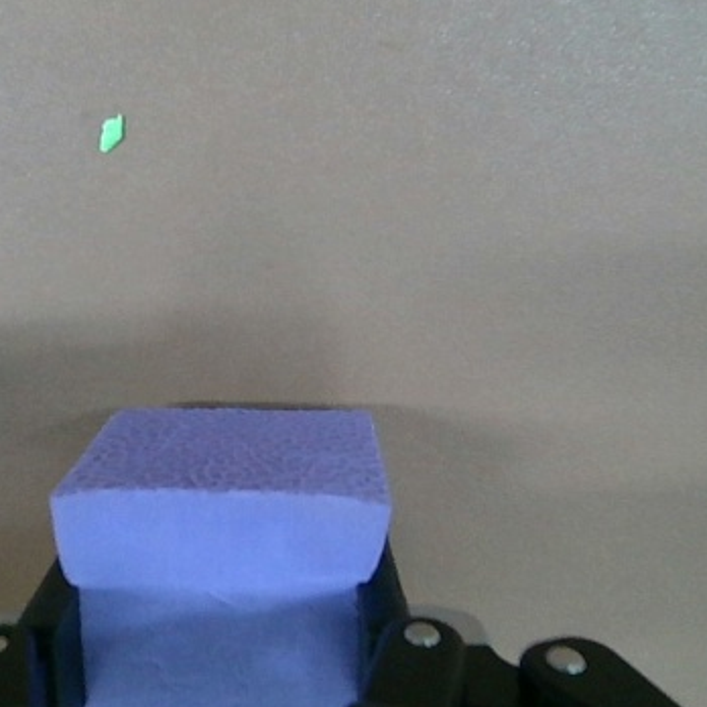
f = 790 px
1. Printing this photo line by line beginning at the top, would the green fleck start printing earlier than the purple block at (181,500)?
yes
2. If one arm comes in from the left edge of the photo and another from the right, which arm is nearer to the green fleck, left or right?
left
